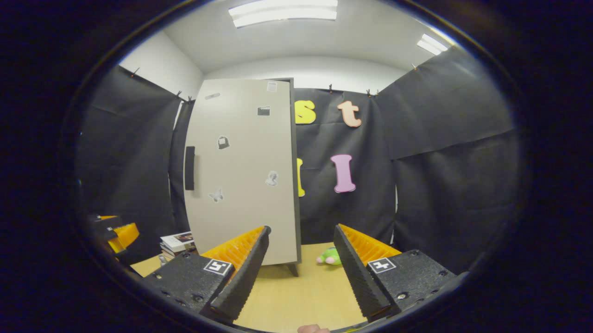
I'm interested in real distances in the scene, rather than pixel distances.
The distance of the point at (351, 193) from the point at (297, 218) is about six hundred twenty-eight millimetres.
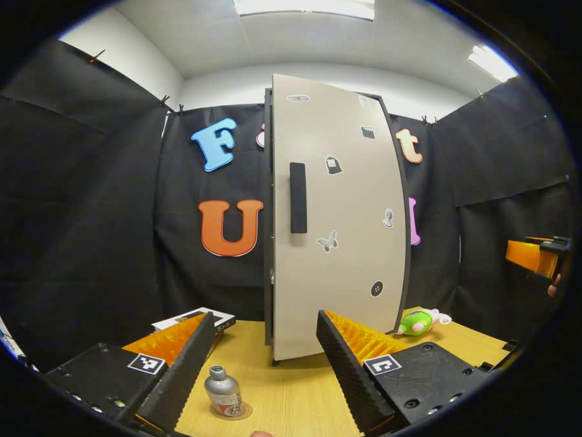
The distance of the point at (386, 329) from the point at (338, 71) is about two thousand thirty-two millimetres.
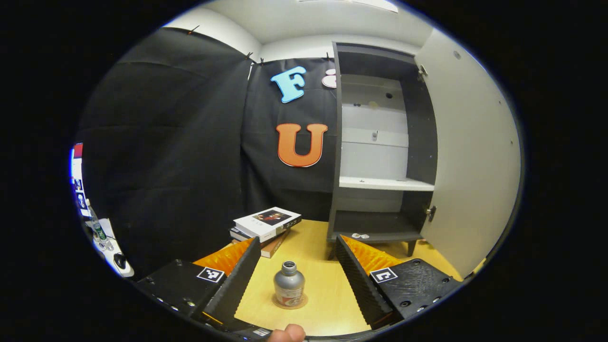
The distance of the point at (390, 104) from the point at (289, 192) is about seven hundred eighty-one millimetres.
